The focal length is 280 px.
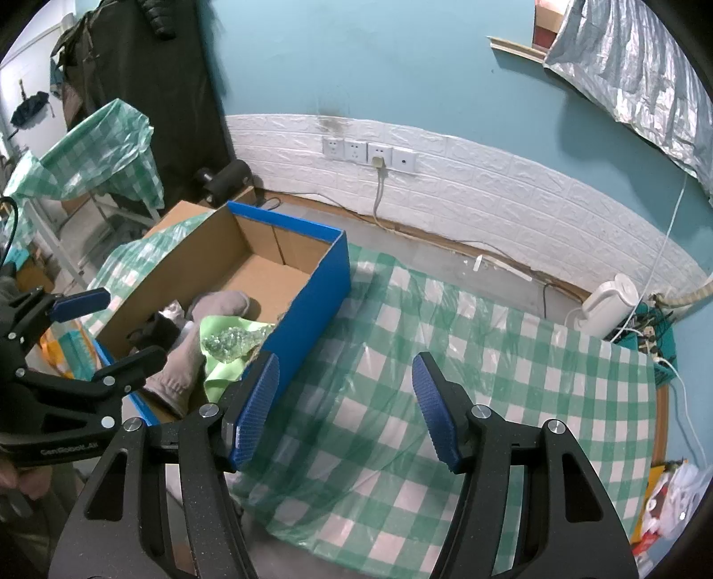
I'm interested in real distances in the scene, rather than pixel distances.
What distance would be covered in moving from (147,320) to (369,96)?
0.79 meters

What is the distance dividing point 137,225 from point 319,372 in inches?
57.46

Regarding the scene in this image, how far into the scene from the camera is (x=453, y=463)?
6.3 centimetres

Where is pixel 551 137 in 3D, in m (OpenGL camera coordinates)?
(0.546, 0.397, -0.489)

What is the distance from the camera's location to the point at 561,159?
515 millimetres

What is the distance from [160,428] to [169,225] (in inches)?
24.79

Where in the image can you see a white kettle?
(606, 307)

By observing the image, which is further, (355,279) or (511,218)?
(511,218)

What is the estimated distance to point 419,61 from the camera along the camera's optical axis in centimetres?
52.2

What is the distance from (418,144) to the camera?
2.387ft

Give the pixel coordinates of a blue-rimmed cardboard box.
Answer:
(312, 294)

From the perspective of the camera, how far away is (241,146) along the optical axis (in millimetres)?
1046

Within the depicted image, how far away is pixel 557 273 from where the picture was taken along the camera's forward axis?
774 mm

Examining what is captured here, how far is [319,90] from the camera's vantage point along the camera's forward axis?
2.348 ft

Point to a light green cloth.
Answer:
[219, 383]

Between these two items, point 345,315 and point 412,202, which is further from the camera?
point 412,202

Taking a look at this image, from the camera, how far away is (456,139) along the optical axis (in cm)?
65.4

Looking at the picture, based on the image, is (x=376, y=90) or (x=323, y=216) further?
(x=323, y=216)

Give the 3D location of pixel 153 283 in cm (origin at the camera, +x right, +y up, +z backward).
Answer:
(-27.3, 0.7, -32.6)

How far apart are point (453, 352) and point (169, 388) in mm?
360

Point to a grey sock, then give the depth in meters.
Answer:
[178,370], 0.273 meters

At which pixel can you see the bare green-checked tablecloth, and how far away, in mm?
(446, 356), 339 mm
